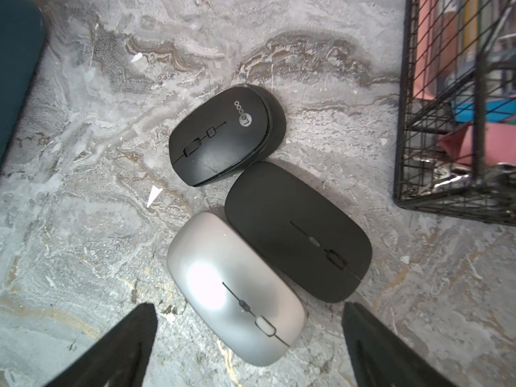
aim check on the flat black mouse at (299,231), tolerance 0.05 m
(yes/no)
Yes.
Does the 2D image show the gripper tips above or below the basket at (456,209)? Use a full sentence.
In the 2D image, the gripper tips are below the basket at (456,209).
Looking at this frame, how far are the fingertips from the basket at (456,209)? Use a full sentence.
The basket at (456,209) is located 0.169 m from the end effector's fingertips.
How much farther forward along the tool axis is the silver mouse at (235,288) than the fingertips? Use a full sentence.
The approach-axis offset between the TCP and the silver mouse at (235,288) is 0.041 m.
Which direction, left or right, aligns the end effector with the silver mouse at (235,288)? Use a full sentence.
To center on the silver mouse at (235,288), the arm must translate left.
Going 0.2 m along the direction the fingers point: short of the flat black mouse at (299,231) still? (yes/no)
No.
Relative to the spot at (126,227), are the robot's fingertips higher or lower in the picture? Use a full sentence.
In the picture, the robot's fingertips appear lower than the spot at (126,227).
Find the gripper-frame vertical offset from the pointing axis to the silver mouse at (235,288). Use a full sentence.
The up/down offset of the silver mouse at (235,288) from the tool axis, in the end effector's frame, is 0.033 m down.
